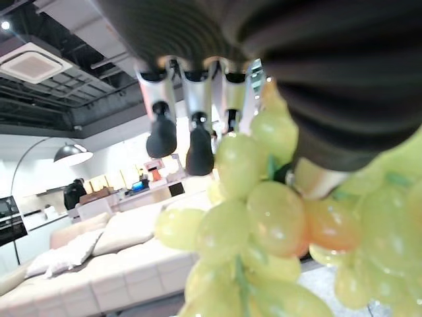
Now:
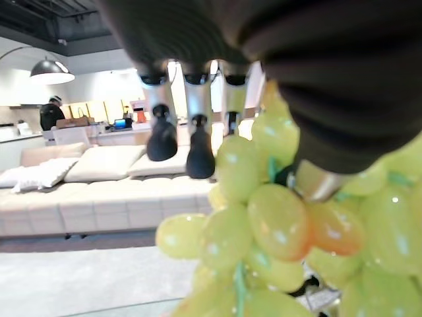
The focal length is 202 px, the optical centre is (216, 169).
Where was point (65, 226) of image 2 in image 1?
[99, 305]
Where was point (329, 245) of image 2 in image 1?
moved
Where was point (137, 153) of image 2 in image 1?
[157, 211]
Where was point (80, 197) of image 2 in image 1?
[109, 269]
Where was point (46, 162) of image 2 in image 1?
[74, 240]
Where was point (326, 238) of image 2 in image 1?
moved
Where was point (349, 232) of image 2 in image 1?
moved
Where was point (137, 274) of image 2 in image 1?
out of view
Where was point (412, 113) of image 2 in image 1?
on the gripper
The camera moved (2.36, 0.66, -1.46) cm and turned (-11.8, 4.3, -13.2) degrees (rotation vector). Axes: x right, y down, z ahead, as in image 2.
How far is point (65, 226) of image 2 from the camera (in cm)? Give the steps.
Match in image 1: (99, 305)
Lens distortion: small
With the camera's turn undone = (99, 305) rotated by (11.8, -4.3, 13.2) degrees = (68, 227)
Disparity in x = 68 − 65 = 3 px, too small to triangulate
Depth by eye ≈ 157.5 cm
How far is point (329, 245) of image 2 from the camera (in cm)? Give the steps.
Match in image 1: it moved, so can't triangulate
Depth by eye ≈ 9.2 cm
